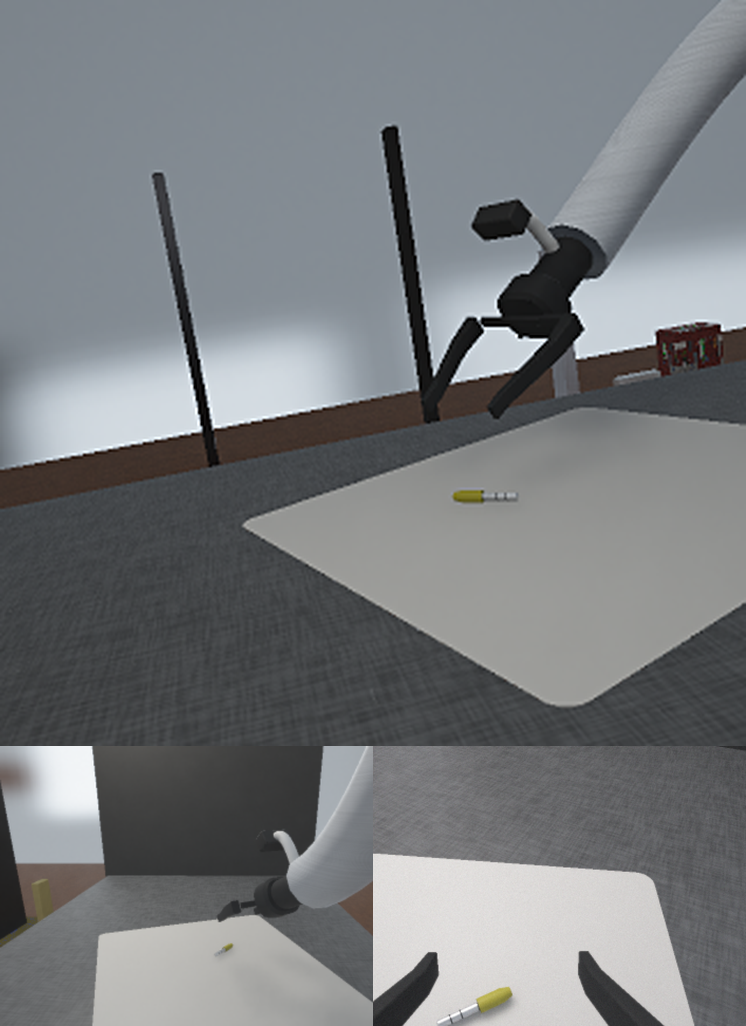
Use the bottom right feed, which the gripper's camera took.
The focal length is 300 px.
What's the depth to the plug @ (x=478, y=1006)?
It's about 20.4 centimetres away.
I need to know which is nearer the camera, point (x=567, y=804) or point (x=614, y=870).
It's point (x=614, y=870).
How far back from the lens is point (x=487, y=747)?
Around 54.2 centimetres.
